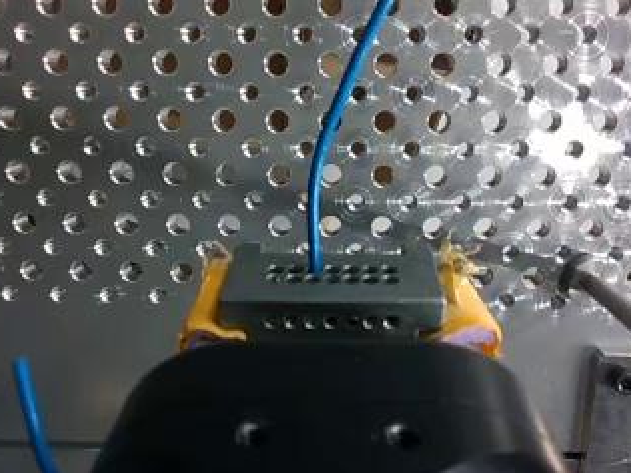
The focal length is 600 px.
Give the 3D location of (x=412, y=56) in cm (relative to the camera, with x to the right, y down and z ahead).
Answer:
(3.5, -6.5, 21.7)

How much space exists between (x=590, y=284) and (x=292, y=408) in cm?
18.1

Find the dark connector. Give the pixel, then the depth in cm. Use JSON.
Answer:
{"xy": [328, 288], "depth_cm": 11.9}

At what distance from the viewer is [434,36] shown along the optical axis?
21.5cm

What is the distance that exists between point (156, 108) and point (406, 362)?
17.2 cm

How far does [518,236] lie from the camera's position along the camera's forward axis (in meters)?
0.232

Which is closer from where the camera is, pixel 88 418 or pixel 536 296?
pixel 536 296

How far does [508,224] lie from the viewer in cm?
23.1

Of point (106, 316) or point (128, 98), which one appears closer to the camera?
point (128, 98)

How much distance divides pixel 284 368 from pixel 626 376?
0.202m

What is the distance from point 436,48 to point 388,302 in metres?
0.132

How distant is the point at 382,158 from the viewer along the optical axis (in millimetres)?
226

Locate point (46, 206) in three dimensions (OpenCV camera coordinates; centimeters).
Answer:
(-10.5, -1.2, 23.7)

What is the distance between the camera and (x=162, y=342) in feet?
0.819

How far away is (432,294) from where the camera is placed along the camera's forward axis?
0.382 feet

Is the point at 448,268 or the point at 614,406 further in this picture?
the point at 614,406

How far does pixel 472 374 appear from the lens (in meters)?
0.082

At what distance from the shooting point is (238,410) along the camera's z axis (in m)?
0.076
